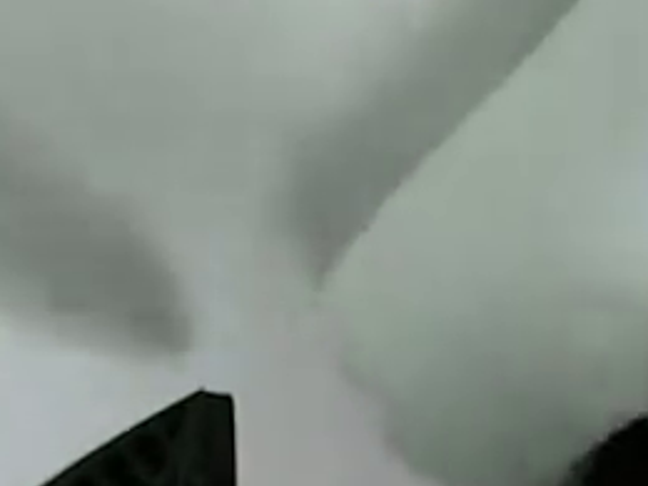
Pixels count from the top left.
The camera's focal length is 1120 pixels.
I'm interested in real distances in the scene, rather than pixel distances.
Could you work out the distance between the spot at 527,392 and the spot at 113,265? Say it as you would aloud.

five centimetres

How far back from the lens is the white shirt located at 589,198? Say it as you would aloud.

thirteen centimetres

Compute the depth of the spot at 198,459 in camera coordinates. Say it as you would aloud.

twelve centimetres

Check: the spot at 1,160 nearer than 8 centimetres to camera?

no

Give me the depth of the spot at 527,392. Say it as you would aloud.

fourteen centimetres

